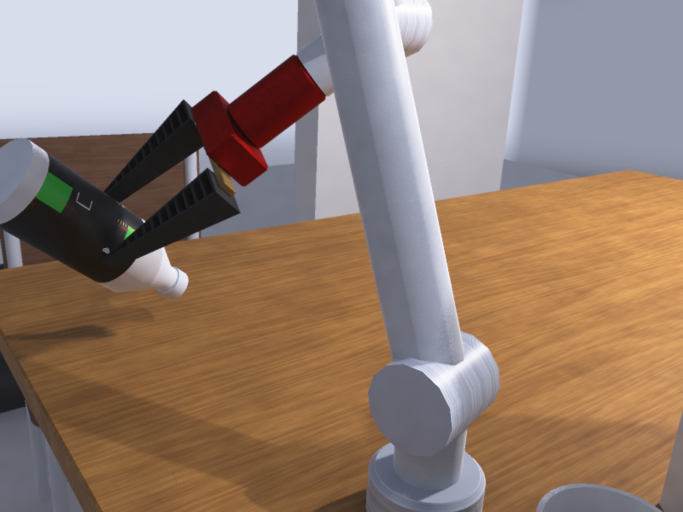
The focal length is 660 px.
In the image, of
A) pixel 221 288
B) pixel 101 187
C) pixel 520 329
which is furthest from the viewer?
pixel 101 187

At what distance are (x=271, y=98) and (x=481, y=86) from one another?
2.029 m

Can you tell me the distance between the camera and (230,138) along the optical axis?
513 millimetres

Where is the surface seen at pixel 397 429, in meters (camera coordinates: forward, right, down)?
(0.380, 0.032, 0.100)

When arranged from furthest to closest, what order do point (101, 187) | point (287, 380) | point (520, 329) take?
point (101, 187)
point (520, 329)
point (287, 380)

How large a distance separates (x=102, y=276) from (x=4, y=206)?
4.24 inches

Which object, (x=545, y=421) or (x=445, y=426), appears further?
(x=545, y=421)

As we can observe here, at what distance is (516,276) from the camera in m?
0.843

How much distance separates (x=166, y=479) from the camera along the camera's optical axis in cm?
44.4

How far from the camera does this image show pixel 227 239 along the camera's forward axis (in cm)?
93.3

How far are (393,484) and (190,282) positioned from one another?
1.457 ft

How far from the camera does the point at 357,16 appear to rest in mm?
346

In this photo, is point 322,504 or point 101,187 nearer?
point 322,504

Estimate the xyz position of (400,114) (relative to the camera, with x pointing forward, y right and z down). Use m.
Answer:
(0.356, 0.032, -0.076)

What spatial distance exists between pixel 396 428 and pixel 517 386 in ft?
0.774

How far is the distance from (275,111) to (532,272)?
0.471 metres

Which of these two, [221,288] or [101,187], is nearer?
[221,288]

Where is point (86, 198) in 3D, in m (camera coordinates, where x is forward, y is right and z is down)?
(0.529, -0.204, -0.046)

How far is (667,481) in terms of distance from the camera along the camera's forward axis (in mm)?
434

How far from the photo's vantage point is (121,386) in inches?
21.72

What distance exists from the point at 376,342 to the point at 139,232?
9.86 inches

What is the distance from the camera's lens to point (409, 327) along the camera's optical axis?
37.0 cm

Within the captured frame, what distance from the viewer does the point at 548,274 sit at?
2.811 feet
